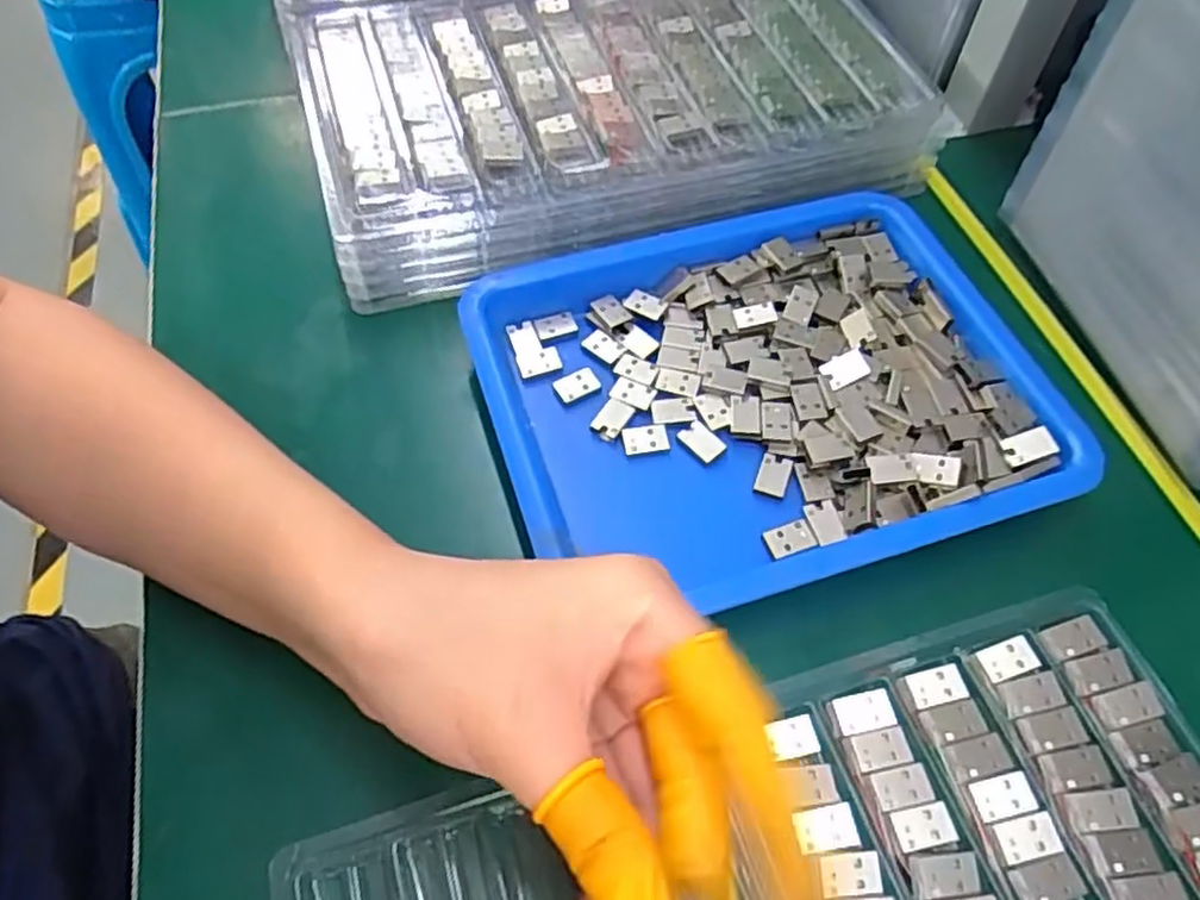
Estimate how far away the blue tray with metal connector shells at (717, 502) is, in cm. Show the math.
Opposite edges: (525, 532), (1041, 366)
Actual size ≈ 22.5 cm
Apparent size = √((1041 - 525)² + (532 - 366)²) = 542 px
Focal length ≈ 800 px
Distance = focal length × actual size / apparent size = 800 × 22.5 / 542 = 33.2 cm
